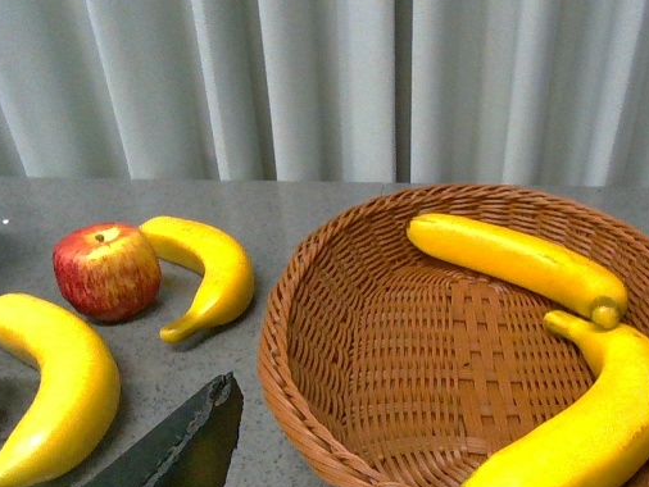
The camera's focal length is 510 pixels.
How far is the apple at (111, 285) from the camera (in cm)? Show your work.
Real size ≈ 7.5 cm
Edge pixels: (92, 224), (123, 319)
Size in pixels = √((123 - 92)² + (319 - 224)²) = 100 px
Distance = focal length × real size / size in pixels = 510 × 7.5 / 100 = 38.2 cm
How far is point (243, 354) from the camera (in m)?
0.353
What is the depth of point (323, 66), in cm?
60.9
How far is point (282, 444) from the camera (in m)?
0.286
